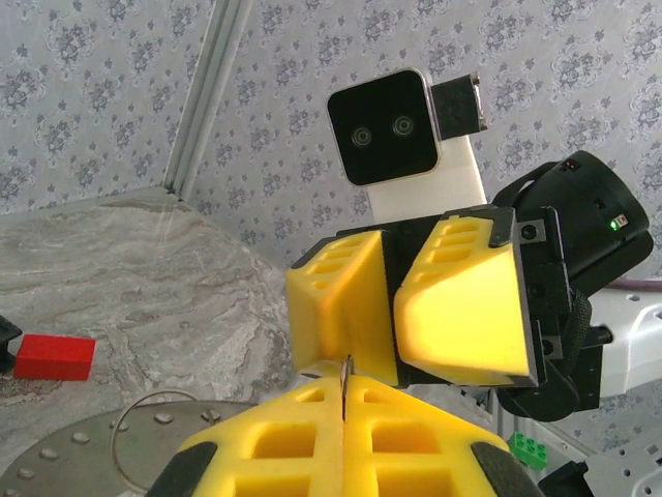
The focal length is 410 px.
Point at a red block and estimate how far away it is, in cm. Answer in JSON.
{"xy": [44, 357], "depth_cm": 37.0}
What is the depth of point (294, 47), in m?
0.690
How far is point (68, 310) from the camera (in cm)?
45.9
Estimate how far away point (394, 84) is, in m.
0.163
